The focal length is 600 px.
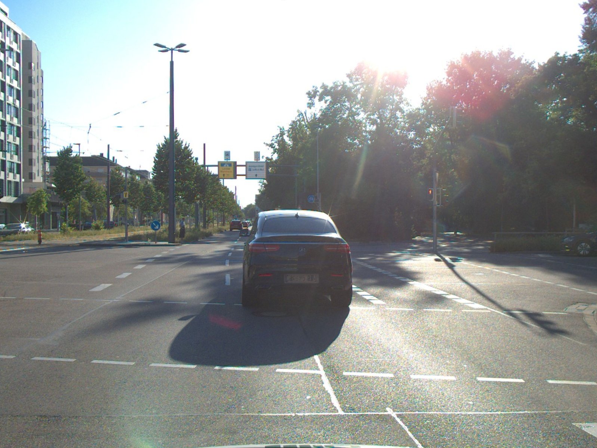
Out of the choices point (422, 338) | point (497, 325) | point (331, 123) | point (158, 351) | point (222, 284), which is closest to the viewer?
point (158, 351)

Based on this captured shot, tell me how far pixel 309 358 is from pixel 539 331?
12.6 ft

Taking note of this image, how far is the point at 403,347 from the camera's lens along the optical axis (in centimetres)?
772

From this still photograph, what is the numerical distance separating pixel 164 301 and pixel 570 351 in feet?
23.7

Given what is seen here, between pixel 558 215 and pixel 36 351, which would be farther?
pixel 558 215

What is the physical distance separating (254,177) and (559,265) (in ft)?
140

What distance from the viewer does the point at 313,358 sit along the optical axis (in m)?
7.09

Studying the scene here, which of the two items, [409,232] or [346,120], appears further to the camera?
[346,120]

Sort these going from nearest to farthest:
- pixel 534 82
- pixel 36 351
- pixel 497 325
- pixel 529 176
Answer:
pixel 36 351
pixel 497 325
pixel 529 176
pixel 534 82

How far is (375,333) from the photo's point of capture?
8.65 metres

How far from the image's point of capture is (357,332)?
339 inches

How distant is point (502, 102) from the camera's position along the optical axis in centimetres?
5837

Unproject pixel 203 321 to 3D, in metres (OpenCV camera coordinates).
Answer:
(-1.48, 1.44, 9.32)

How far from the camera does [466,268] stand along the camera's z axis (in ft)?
63.9

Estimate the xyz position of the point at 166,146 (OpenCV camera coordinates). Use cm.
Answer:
(-989, -554, 4496)

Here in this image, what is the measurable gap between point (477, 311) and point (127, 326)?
19.8 feet

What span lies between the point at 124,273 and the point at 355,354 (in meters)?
11.3

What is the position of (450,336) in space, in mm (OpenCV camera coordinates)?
(2135, 1510, 8526)

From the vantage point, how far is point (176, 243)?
3646cm

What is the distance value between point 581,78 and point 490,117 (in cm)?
2352

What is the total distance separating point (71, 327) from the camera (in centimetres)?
861

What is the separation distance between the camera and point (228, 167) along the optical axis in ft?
199
